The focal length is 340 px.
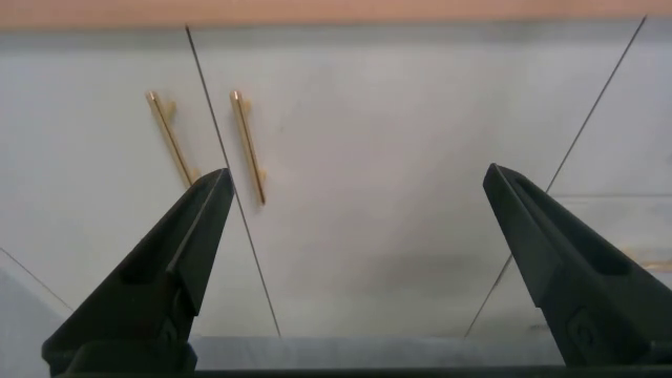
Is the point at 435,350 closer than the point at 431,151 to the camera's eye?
No

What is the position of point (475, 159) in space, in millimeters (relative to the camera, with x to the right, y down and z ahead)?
(159, -40, 389)

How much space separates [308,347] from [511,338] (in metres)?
0.497

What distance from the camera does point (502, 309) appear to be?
2.211ft

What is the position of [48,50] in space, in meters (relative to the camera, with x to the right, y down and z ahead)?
(-0.250, -0.125, 0.293)

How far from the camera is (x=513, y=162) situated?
0.394 m

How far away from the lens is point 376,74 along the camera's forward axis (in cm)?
31.3

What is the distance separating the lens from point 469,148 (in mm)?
378

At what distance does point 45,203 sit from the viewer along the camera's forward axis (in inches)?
17.15

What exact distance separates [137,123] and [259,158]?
12.9 cm

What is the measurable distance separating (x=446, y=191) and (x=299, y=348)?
0.652m

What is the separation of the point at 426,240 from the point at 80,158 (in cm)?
45.4

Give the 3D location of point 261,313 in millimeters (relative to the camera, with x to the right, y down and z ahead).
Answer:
(-147, 238, 677)

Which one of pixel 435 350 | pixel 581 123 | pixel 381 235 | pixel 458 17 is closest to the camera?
pixel 458 17

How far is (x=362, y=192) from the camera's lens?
16.87 inches

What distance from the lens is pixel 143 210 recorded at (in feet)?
1.478

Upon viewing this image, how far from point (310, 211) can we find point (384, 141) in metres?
0.145

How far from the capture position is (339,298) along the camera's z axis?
0.631 meters

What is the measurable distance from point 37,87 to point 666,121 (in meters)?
0.636

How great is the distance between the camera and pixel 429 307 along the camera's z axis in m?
0.660

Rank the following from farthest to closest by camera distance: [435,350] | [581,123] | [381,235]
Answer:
[435,350], [381,235], [581,123]

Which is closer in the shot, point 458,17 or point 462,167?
point 458,17

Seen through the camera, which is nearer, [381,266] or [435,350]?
[381,266]
